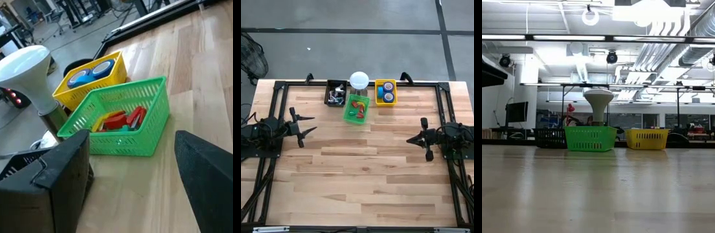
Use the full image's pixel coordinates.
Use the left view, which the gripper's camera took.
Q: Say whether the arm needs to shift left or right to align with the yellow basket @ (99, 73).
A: left
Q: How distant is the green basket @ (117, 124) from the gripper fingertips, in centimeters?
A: 28.4 cm
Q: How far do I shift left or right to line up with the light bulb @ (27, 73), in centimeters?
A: left 13.2 cm
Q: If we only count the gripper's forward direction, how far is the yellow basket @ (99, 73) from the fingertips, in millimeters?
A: 401 mm
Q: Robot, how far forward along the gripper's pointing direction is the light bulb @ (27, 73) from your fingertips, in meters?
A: 0.221 m
